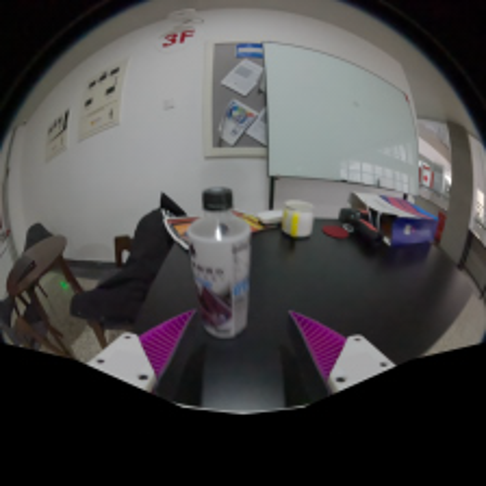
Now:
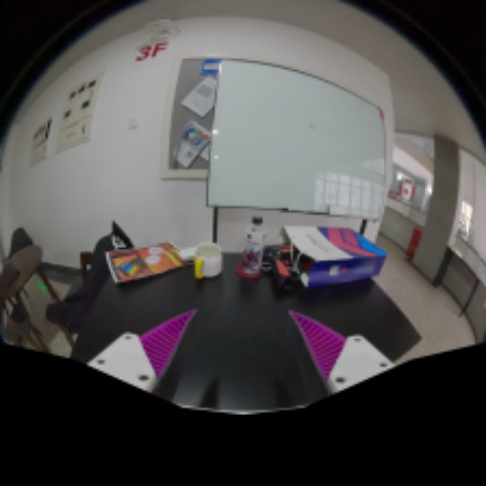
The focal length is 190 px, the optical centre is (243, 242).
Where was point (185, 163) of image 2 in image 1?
[230, 141]
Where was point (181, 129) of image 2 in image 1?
[223, 107]
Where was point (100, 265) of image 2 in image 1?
[151, 240]
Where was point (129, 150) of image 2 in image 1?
[166, 131]
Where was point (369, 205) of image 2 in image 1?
[407, 181]
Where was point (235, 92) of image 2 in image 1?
[283, 69]
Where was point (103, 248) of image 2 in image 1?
[150, 224]
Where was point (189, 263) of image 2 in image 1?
[271, 226]
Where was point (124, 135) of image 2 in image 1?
[160, 116]
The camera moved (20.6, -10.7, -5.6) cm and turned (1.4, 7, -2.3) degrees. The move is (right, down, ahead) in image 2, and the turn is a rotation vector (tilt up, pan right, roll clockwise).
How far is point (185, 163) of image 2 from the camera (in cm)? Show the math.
Same point in image 1: (230, 141)
Lens distortion: too large to triangulate
Estimated depth ≈ 121.0 cm
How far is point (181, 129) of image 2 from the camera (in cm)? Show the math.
Same point in image 1: (223, 107)
Lens distortion: too large to triangulate
Estimated depth ≈ 109.5 cm
